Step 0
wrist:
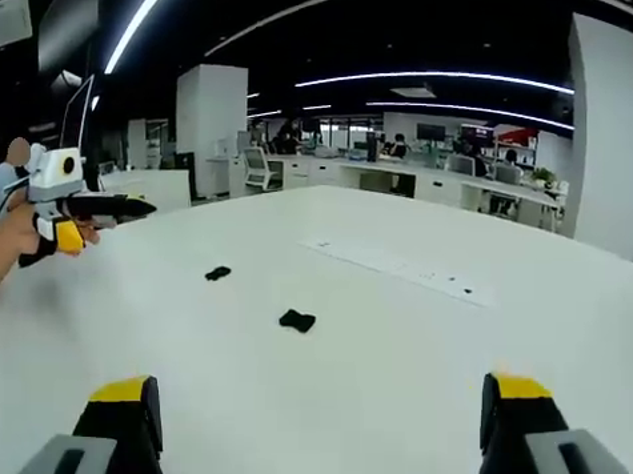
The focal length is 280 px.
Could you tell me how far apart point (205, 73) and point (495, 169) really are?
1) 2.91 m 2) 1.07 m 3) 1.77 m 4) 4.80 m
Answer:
4)
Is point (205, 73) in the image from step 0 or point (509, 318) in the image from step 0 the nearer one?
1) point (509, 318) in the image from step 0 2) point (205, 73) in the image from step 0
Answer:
1)
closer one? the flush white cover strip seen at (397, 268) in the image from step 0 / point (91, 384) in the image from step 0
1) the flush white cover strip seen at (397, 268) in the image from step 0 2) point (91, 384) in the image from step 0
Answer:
2)
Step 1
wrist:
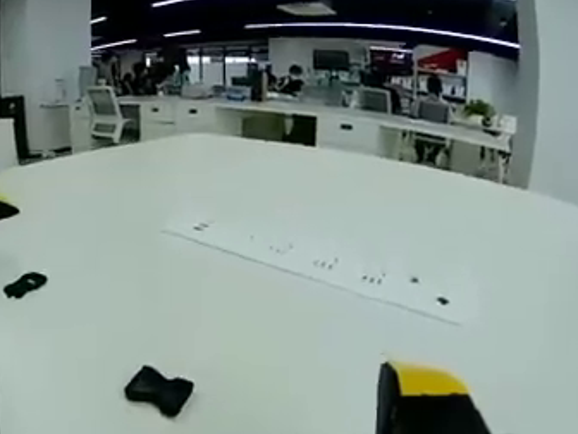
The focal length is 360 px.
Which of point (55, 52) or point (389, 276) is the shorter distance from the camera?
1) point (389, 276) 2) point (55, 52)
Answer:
1)
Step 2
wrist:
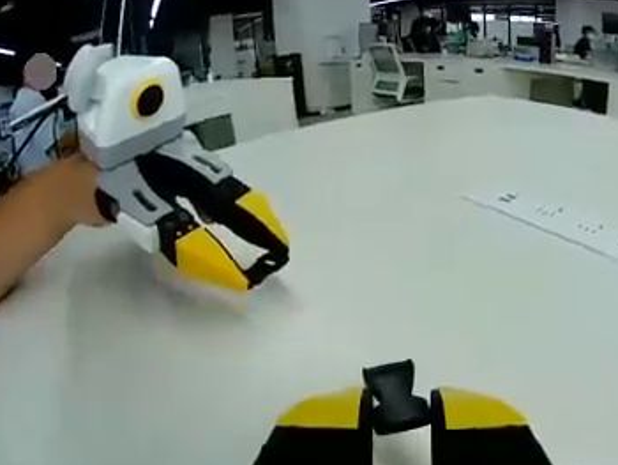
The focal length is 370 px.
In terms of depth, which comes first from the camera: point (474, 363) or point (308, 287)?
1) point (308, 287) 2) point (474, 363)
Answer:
2)
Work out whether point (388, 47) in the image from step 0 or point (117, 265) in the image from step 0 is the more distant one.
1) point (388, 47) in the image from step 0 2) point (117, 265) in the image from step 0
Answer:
1)
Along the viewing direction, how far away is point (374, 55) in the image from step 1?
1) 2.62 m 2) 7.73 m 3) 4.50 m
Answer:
3)
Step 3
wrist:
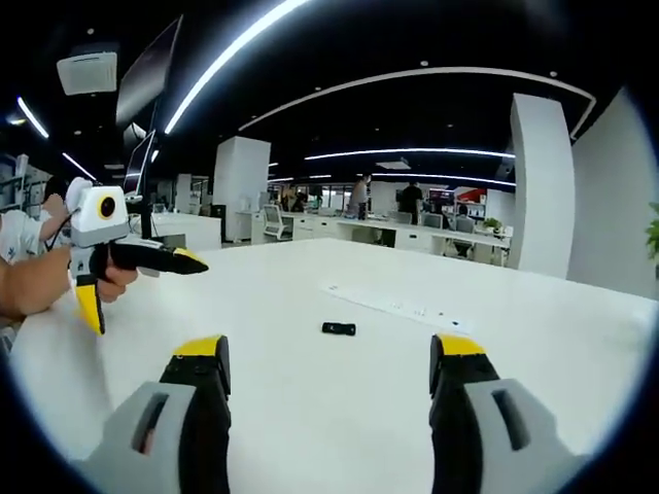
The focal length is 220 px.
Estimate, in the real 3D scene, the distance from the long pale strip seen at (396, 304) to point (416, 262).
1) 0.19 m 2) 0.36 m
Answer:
2)
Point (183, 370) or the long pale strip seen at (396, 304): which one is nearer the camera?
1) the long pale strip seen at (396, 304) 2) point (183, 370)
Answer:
2)
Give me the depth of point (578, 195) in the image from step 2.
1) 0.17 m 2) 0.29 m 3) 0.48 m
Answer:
2)
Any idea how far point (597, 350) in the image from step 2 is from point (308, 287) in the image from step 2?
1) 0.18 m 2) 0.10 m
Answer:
1)
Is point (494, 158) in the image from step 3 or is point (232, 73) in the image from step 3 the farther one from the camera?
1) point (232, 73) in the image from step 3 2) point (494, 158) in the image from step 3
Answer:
2)
